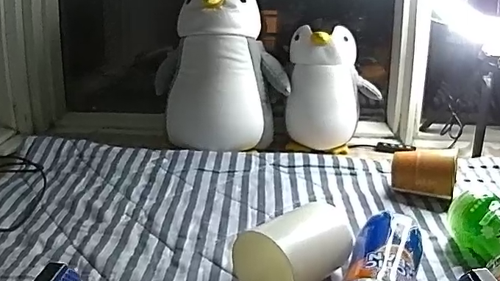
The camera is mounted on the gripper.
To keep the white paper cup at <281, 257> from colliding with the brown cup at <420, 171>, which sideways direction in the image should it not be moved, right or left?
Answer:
right
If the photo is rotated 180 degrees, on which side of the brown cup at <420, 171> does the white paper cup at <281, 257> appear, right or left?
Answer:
right
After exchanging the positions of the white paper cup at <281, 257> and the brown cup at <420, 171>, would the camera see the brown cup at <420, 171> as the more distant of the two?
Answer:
no
